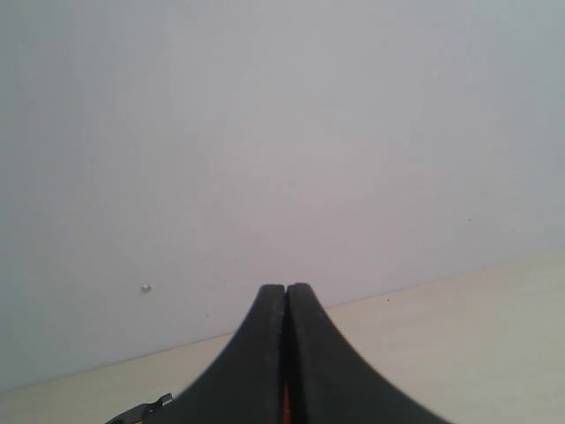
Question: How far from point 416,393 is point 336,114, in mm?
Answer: about 367mm

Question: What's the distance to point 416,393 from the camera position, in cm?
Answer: about 45.7cm

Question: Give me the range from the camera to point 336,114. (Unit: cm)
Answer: about 62.2cm

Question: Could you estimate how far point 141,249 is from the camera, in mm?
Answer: about 737mm

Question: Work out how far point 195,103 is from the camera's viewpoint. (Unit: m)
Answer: about 0.648m

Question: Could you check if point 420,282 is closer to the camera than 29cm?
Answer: nope

